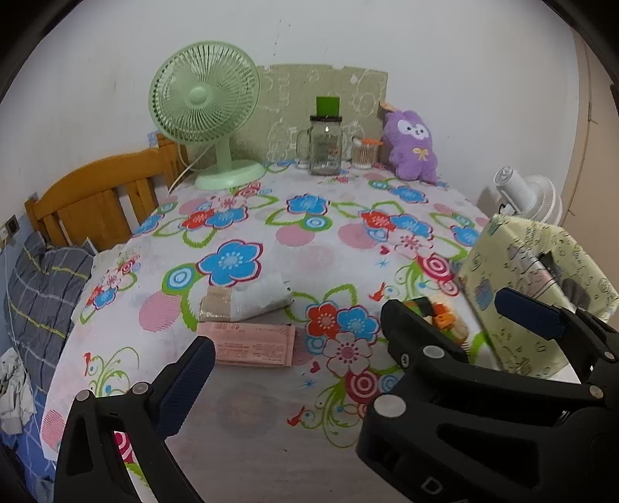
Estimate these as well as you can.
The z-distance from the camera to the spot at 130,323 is 0.201 m.
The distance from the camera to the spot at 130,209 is 0.612 m.
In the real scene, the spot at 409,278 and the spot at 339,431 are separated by 0.184 m, point to point.
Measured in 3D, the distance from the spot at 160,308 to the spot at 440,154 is 0.809 m.
